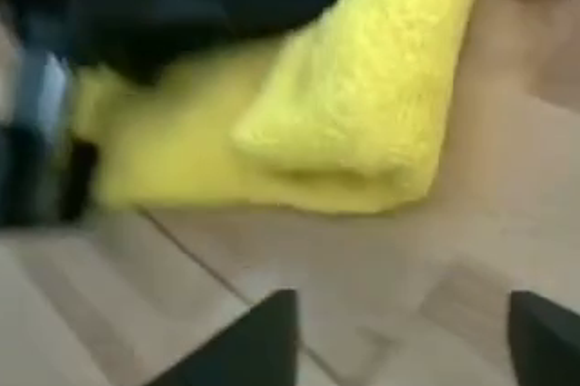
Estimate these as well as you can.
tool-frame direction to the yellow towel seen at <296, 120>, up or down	up
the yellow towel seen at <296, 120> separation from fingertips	0.068 m
